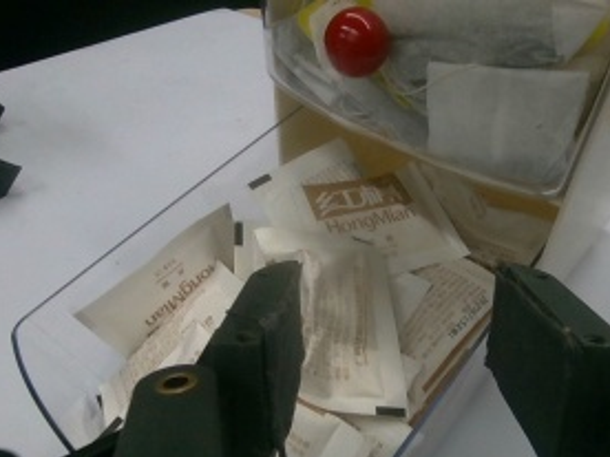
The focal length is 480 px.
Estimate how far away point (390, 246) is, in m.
0.187
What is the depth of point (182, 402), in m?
0.065
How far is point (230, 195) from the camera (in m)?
0.196
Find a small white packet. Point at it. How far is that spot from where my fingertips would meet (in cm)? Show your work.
Where the fingertips would meet: pixel (390, 292), depth ≈ 11.2 cm
Small white packet: pixel (383, 210), depth ≈ 19.3 cm
Forward = object depth − fingertip depth = 19.3 − 11.2 = 8.1 cm
Right of the fingertips ≈ 0.3 cm
Down from the fingertips ≈ -2.8 cm
Straight-line distance = √(forward² + right² + down²) = √(8.1² + 0.3² + (-2.8)²) = 8.6 cm
